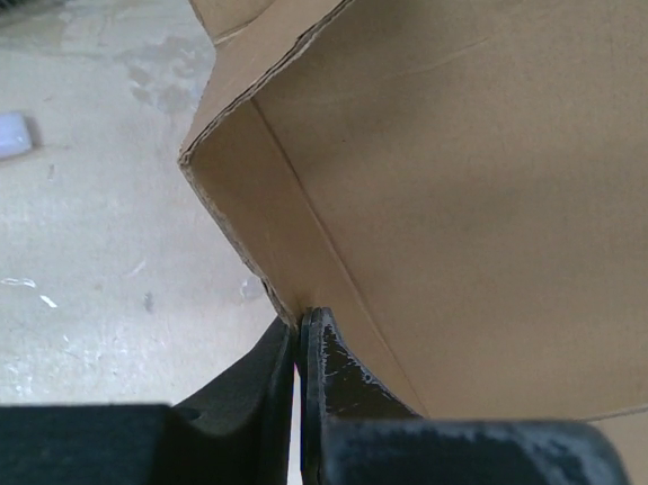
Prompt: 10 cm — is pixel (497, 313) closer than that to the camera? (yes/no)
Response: no

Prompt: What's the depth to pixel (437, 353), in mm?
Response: around 220 mm

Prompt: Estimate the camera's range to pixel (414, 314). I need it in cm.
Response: around 20.8 cm

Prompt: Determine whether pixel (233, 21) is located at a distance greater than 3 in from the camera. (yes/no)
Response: yes

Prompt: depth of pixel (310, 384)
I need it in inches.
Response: around 3.6 in

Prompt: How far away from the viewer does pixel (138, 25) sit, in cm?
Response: around 29.8 cm

